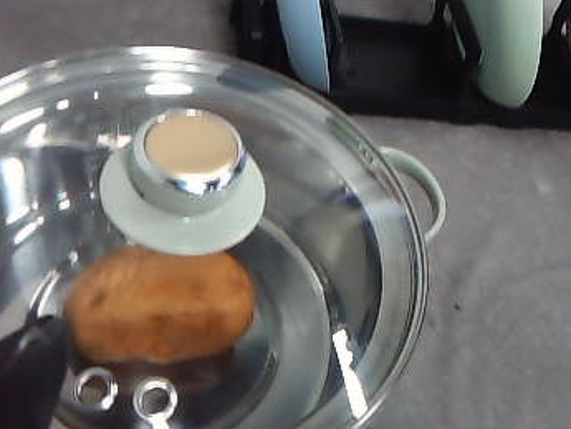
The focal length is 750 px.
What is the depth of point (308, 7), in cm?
51.9
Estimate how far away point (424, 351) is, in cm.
50.3
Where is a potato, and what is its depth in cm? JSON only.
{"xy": [143, 303], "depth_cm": 36.7}
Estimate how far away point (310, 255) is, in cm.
46.6
